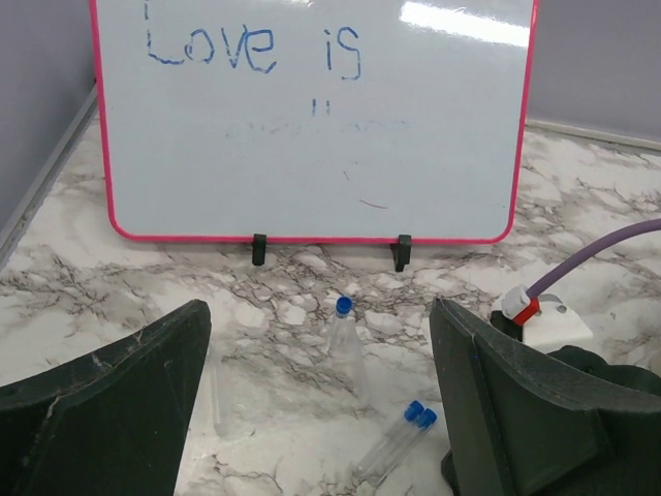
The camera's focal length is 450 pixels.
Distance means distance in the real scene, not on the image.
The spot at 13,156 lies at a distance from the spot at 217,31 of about 11 inches.
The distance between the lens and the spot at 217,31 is 16 inches.
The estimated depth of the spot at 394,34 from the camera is 17 inches.
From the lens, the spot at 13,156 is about 20 inches away.
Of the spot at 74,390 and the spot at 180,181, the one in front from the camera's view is the spot at 74,390.
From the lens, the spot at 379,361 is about 17 inches away.
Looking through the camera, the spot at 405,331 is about 18 inches away.
